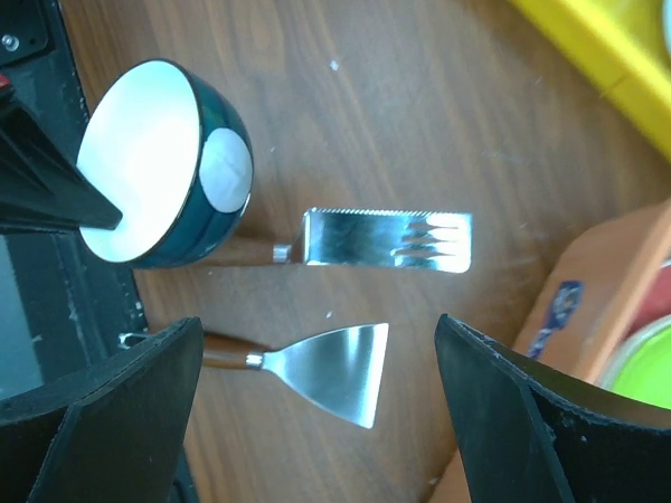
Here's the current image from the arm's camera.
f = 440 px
(1) If the gripper moved left, as seen from its wrist camera, would that carry it toward the mug?
Options: no | yes
Solution: yes
(2) If this image were displayed normally, would the mug show up on the left or right half?
Options: left | right
Solution: left
